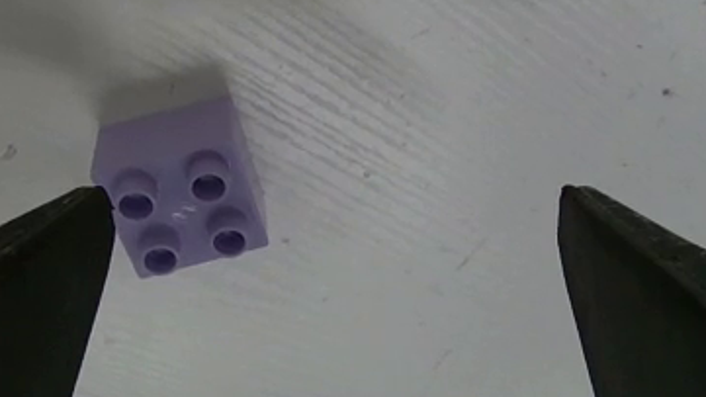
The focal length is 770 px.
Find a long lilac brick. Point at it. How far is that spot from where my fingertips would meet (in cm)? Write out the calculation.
Where the fingertips would meet: pixel (329, 204), depth ≈ 14.9 cm
Long lilac brick: pixel (173, 169), depth ≈ 16.1 cm
Forward = object depth - fingertip depth = 16.1 - 14.9 = 1.2 cm
Right of the fingertips ≈ -3.3 cm
Down from the fingertips ≈ -0.6 cm
Total distance = √(forward² + right² + down²) = √(1.2² + (-3.3)² + (-0.6)²) = 3.6 cm
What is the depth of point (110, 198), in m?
0.160
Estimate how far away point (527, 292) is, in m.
0.229
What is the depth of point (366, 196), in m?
0.200
